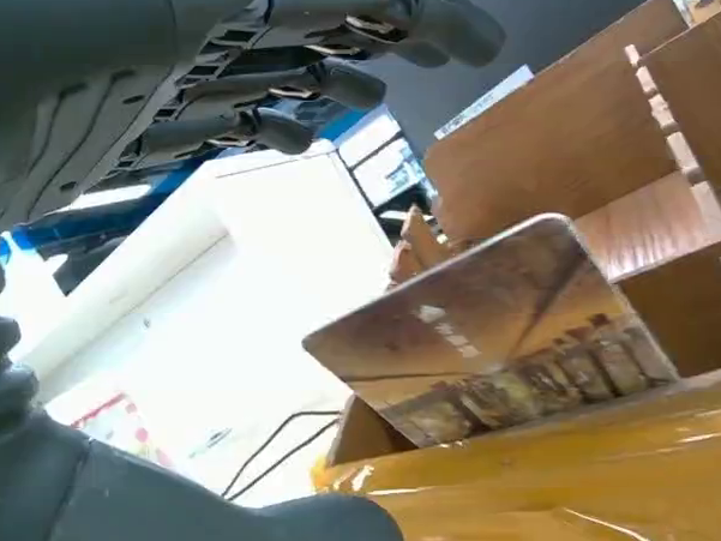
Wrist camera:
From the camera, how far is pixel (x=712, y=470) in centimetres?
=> 7.7 centimetres
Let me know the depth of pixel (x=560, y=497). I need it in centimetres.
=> 9.0 centimetres
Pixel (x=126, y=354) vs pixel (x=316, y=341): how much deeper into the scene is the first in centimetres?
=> 67.9 centimetres
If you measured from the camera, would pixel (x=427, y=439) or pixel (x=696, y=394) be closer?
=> pixel (x=696, y=394)
